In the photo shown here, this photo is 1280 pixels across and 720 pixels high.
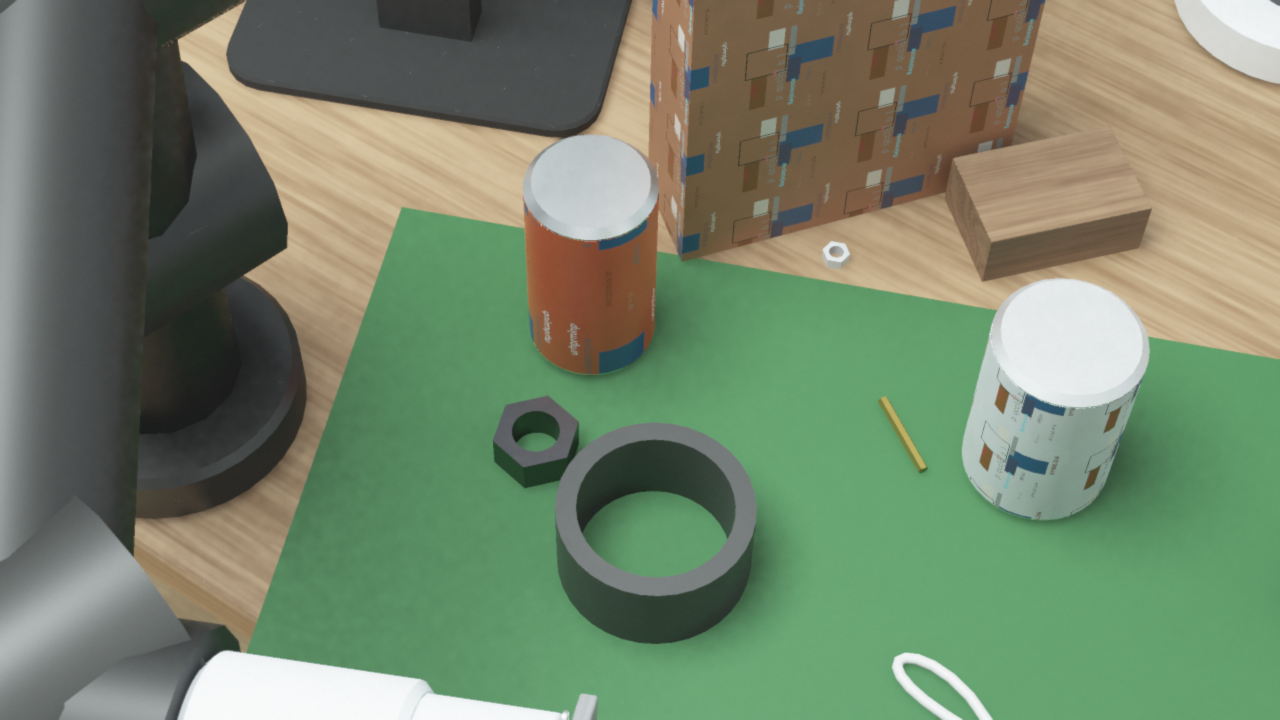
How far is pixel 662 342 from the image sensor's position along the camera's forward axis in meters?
1.144

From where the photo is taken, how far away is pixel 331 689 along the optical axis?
685mm

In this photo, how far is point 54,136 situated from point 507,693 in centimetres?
38.4

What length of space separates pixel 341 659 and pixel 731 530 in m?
0.198

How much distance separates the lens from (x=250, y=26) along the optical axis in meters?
1.257

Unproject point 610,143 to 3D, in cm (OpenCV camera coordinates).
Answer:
(-1.4, -10.6, 106.2)

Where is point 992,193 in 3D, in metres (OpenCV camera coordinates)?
(0.188, -0.089, 1.160)

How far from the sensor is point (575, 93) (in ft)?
4.037

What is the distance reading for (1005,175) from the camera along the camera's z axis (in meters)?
1.167

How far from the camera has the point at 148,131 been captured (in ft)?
2.624

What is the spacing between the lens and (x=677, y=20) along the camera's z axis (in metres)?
1.049

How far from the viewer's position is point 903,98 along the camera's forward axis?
1123 millimetres

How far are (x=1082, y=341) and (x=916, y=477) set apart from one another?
128 mm

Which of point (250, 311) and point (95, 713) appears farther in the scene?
point (250, 311)

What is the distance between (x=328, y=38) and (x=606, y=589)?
0.413 meters

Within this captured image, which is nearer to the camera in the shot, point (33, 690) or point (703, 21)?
point (33, 690)
